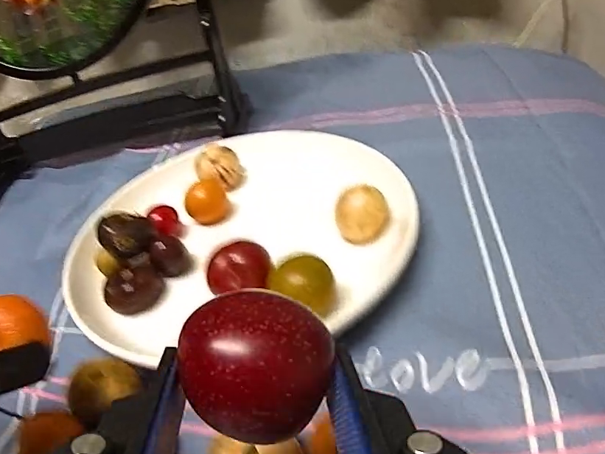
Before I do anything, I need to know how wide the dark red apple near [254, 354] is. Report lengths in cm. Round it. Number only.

4

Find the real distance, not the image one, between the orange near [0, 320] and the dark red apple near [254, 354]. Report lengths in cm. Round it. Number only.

14

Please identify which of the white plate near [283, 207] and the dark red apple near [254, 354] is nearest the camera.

dark red apple

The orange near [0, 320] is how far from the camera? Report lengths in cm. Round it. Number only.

18

